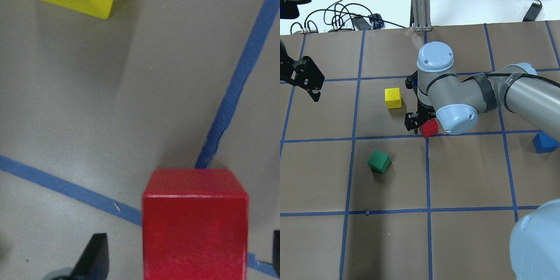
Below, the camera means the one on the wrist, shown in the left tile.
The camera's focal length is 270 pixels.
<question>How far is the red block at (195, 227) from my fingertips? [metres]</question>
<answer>Around 0.042m to the red block at (195, 227).</answer>
